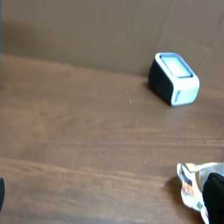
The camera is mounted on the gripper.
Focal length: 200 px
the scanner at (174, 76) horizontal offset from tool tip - Right by 17.8 centimeters.
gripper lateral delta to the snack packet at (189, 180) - Right by 12.4 centimeters.
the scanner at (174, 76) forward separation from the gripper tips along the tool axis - 38.5 centimeters.
